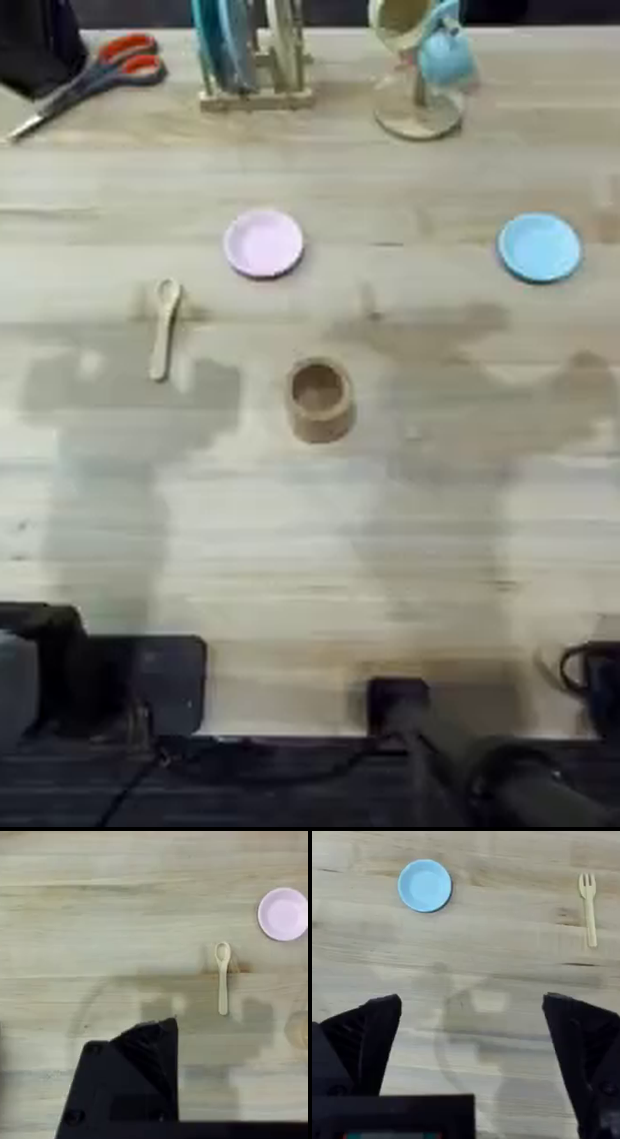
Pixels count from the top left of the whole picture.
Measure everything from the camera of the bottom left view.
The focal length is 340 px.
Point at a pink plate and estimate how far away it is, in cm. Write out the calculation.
Location: (284, 913)
Edge pixels: (284, 887), (284, 940)
Span in pixels = 940 - 887 = 53 px
Actual span: about 7.9 cm
Depth = focal length * actual span / span in pixels = 340 * 7.9 / 53 = 50.7 cm
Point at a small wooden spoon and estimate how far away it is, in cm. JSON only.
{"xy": [223, 981], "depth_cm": 50.8}
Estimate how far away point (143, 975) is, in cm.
50.6
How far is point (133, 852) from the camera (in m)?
0.506
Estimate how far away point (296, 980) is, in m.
0.514
